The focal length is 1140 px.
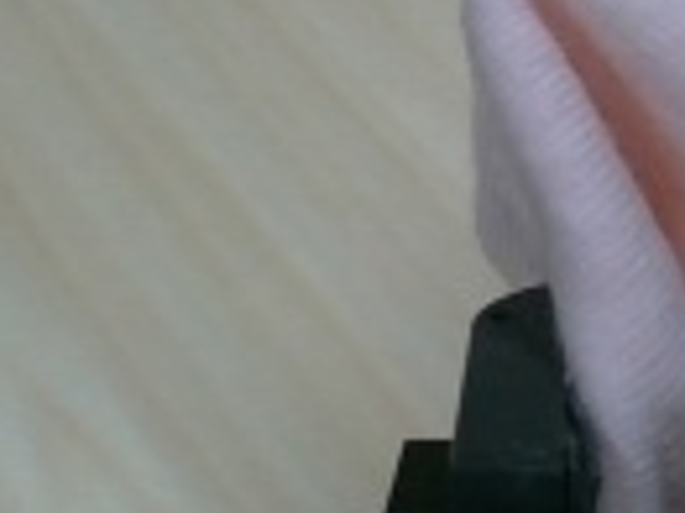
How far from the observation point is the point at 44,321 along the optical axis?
19.1 centimetres

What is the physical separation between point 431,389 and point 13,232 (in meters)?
0.078

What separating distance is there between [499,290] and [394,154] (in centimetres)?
3.2

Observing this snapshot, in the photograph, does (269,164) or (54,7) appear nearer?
(269,164)

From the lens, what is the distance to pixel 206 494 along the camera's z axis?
0.556ft

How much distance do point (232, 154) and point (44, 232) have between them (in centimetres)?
3.3

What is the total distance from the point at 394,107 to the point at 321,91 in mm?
14

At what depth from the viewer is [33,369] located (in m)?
0.187

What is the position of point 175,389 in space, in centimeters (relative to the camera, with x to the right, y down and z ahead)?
(-2.4, 2.0, 17.9)

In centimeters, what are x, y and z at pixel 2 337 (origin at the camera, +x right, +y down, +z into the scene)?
(-5.2, 1.3, 19.1)

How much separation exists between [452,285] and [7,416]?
2.76 inches

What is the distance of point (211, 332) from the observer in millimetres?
182

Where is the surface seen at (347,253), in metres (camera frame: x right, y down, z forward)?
(0.002, 0.000, 0.182)

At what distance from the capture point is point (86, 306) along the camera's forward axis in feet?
0.625

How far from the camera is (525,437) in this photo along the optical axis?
0.249 feet

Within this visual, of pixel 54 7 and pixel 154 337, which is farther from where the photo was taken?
pixel 54 7

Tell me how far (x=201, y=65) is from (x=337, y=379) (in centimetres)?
6.8

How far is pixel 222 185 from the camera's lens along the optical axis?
0.195 metres

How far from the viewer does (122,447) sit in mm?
177

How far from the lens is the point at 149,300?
7.40 inches
